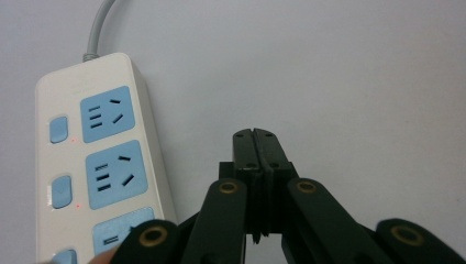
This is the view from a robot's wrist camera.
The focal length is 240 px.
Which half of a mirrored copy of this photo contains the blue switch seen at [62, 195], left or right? right
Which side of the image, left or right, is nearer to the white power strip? left
